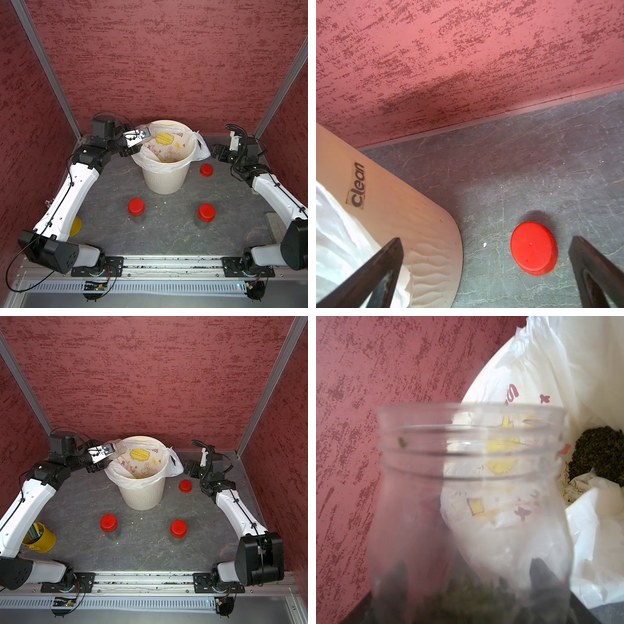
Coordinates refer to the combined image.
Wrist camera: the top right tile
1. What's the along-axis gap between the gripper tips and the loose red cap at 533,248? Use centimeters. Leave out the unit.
10.8
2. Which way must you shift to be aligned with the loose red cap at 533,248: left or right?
right
